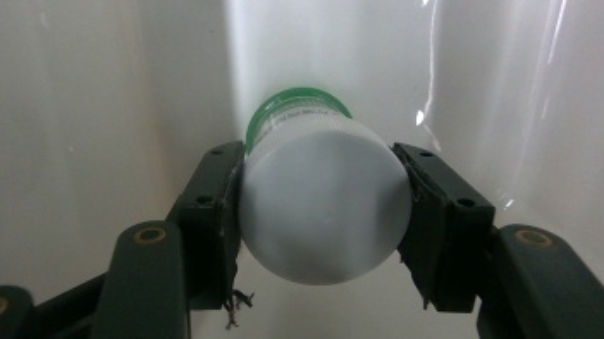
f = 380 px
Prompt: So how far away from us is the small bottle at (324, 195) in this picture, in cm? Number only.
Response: 8.4

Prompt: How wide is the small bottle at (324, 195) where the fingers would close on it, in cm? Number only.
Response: 3.8

